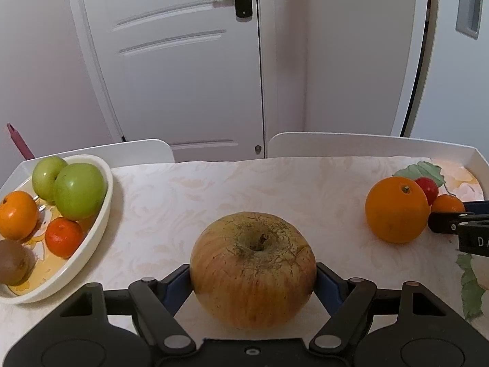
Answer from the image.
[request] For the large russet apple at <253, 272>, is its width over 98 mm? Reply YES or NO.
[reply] NO.
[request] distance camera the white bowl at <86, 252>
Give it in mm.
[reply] About 178 mm.
